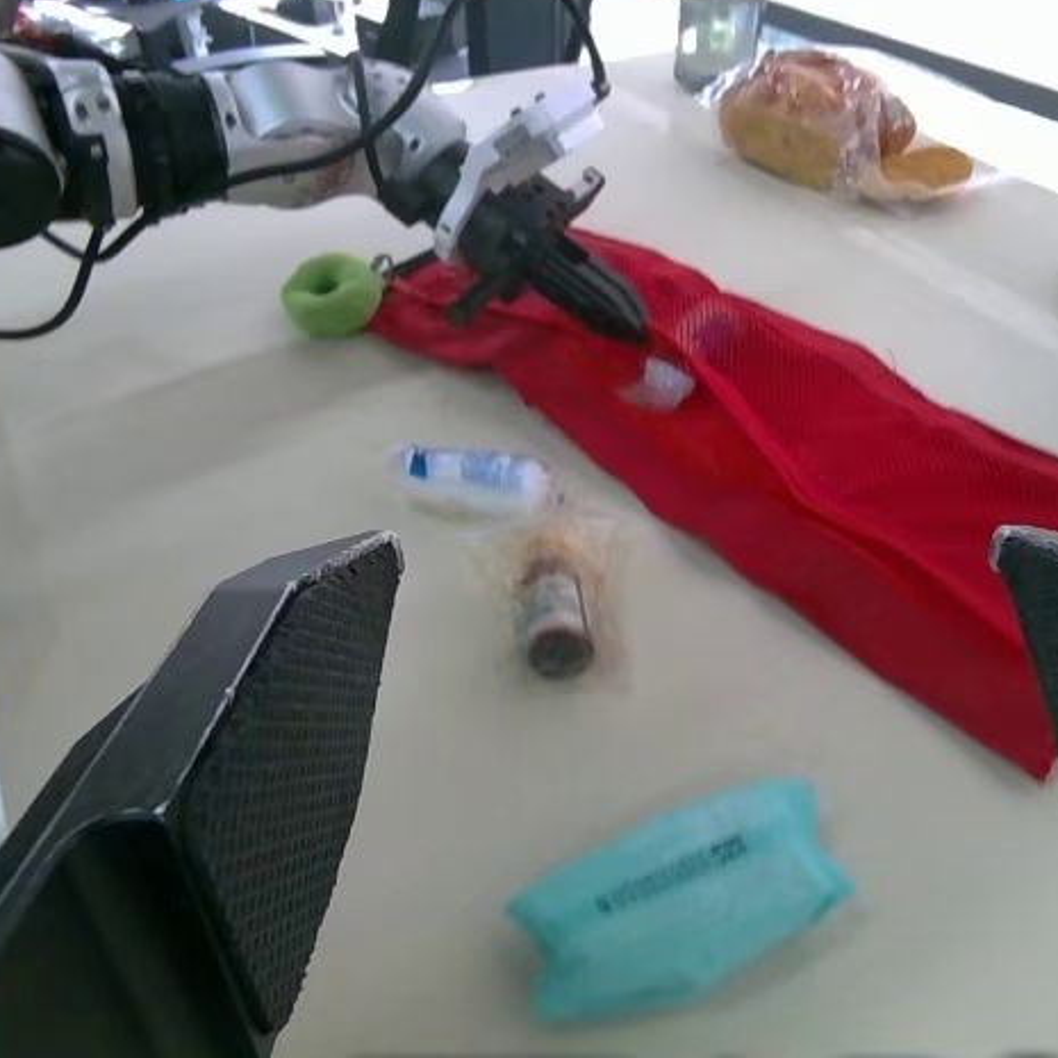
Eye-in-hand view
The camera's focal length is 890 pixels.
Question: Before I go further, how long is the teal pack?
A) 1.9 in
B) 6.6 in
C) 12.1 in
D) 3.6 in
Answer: D

